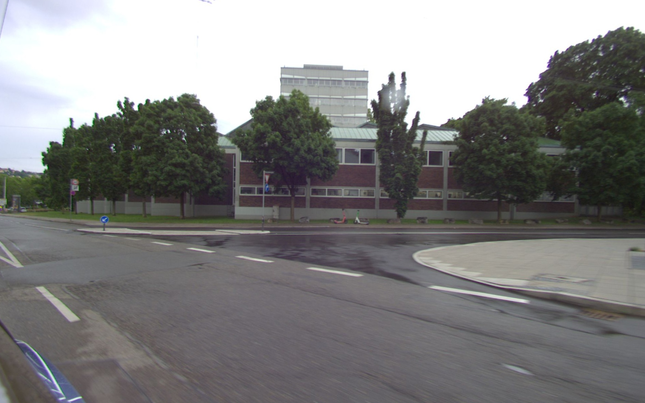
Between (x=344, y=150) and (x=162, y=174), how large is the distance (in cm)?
1740

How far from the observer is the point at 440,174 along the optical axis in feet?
116

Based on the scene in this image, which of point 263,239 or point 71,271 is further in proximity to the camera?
point 263,239

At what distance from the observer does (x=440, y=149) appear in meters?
35.3

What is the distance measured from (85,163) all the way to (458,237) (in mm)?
58134

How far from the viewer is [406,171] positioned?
1245 inches

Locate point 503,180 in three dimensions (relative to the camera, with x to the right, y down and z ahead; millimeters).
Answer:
(14917, -1686, 28191)

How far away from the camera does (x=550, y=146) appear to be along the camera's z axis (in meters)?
36.0

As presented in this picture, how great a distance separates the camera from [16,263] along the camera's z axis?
11019 millimetres

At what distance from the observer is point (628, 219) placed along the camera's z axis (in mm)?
35771

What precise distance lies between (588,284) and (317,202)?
2813 centimetres

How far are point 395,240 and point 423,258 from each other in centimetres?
666

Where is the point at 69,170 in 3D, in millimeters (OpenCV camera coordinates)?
(-44570, -5313, 59236)

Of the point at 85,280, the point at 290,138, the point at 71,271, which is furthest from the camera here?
the point at 290,138

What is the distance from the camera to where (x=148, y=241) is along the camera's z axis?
19.0 metres

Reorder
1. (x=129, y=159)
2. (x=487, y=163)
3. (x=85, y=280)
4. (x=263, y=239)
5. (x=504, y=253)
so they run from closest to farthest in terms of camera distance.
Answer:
(x=85, y=280) < (x=504, y=253) < (x=263, y=239) < (x=487, y=163) < (x=129, y=159)

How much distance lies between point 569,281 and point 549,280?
13.7 inches

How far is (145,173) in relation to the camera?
30.8 metres

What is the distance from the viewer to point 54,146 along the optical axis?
2609 inches

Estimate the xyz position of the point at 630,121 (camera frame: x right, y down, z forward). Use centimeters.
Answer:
(2576, -651, 2883)

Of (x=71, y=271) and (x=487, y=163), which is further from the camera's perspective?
(x=487, y=163)

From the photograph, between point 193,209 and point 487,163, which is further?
point 193,209

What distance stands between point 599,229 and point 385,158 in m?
17.4
